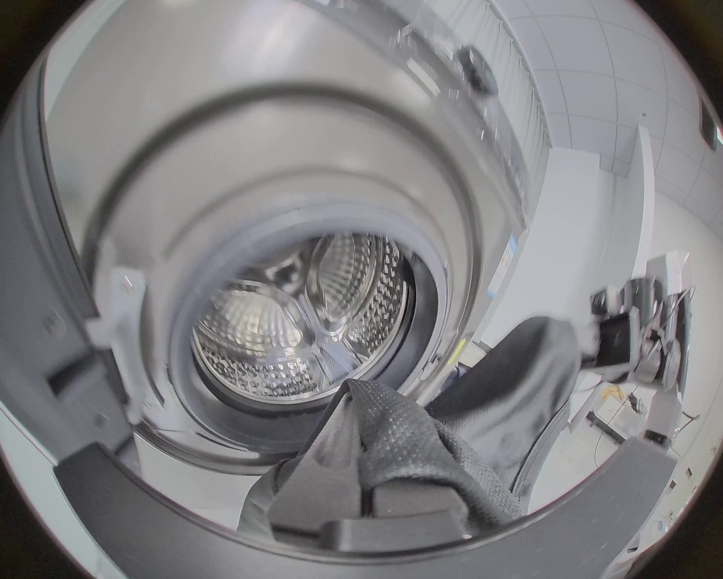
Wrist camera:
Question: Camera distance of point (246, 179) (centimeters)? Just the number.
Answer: 9.2

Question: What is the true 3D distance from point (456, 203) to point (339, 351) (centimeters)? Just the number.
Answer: 43.6

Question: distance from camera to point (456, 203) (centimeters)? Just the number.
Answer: 18.3

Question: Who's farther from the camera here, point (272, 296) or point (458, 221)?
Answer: point (272, 296)

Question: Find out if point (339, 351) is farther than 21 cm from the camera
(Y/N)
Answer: Y

